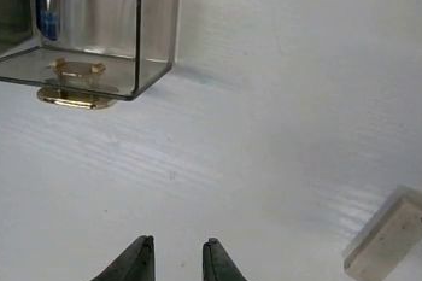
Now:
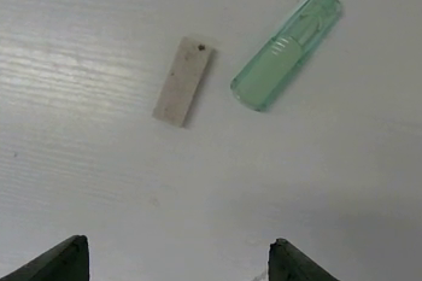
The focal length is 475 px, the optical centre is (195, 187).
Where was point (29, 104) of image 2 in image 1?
[205, 223]
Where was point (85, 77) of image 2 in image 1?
[272, 210]
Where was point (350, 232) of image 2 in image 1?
out of view
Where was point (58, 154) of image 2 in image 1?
hidden
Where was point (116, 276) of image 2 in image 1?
out of view
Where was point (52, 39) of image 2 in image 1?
[243, 165]
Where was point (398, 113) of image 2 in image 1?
out of view
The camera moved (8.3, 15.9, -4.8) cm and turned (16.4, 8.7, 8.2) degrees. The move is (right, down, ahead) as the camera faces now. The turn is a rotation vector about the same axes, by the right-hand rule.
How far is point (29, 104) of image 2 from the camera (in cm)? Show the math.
In image 1: (205, 223)
Lens distortion: small
Corrected for the turn = (205, 223) rotated by (-16.4, -8.7, -8.2) degrees = (146, 371)
Disparity in y = 371 - 104 = 267 px
Pixels from centre = 371 - 187 = 184 px
Depth = (focal length · move down - pixels from centre · move ahead) / disparity = (475 · 15.9 - 184 · (-4.8)) / 267 = (7552.5 - (-883.2)) / 267 = 8435.7 / 267 = 31.6 cm
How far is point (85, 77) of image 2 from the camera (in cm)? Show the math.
In image 1: (272, 210)
Lens distortion: small
Corrected for the turn = (272, 210) rotated by (-16.4, -8.7, -8.2) degrees = (214, 344)
Disparity in y = 344 - 77 = 267 px
Pixels from centre = 344 - 187 = 157 px
Depth = (focal length · move down - pixels from centre · move ahead) / disparity = (475 · 15.9 - 157 · (-4.8)) / 267 = (7552.5 - (-753.6)) / 267 = 8306.1 / 267 = 31.1 cm
